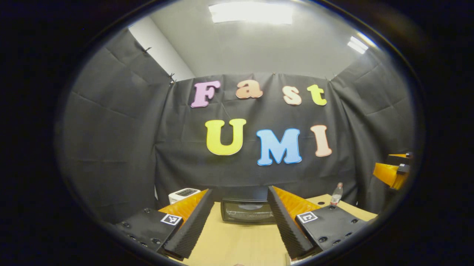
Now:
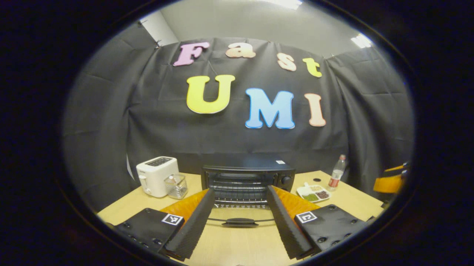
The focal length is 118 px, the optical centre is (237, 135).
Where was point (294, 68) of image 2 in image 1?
[299, 101]
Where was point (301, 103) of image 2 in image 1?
[307, 137]
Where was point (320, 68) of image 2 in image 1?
[325, 94]
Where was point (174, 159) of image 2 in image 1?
[199, 191]
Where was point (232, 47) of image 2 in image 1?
[241, 86]
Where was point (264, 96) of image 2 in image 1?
[272, 136]
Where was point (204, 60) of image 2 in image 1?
[218, 101]
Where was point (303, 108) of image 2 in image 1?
[309, 141]
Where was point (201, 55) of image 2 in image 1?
[214, 96]
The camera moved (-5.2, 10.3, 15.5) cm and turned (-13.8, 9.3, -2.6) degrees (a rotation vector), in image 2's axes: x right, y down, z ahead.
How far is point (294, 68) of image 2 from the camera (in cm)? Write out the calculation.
Match in image 1: (299, 101)
Lens distortion: too large to triangulate
Depth by eye ≈ 82.4 cm
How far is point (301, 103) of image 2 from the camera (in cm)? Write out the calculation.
Match in image 1: (307, 137)
Lens distortion: too large to triangulate
Depth by eye ≈ 81.1 cm
